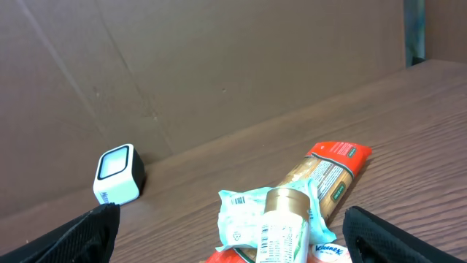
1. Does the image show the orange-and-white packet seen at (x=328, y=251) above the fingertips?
no
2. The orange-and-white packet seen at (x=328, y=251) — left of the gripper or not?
no
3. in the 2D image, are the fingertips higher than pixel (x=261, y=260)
yes
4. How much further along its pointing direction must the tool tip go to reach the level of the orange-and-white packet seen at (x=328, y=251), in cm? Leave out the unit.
9.4
